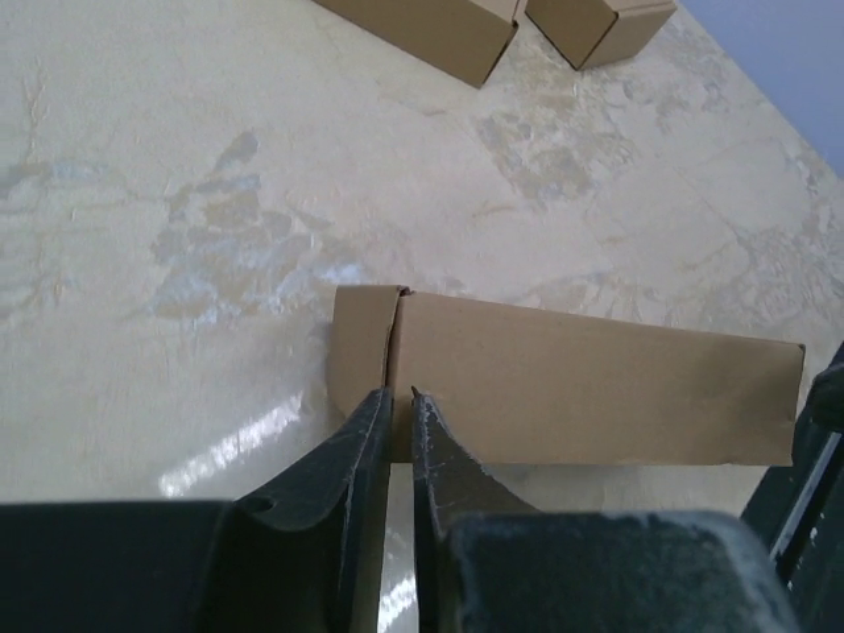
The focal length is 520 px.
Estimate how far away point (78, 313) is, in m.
0.211
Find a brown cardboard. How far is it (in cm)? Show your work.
Location: (532, 385)
Endpoints: (551, 463), (571, 316)
Apparent span = sqrt((571 - 551)^2 + (463 - 316)^2) = 148 px
Physical span ≈ 5.1 cm
Depth = focal length * physical span / apparent span = 520 * 5.1 / 148 = 17.9 cm
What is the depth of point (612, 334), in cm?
18.5
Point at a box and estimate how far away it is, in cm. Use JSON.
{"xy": [594, 32], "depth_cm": 39.8}
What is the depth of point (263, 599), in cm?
5.0
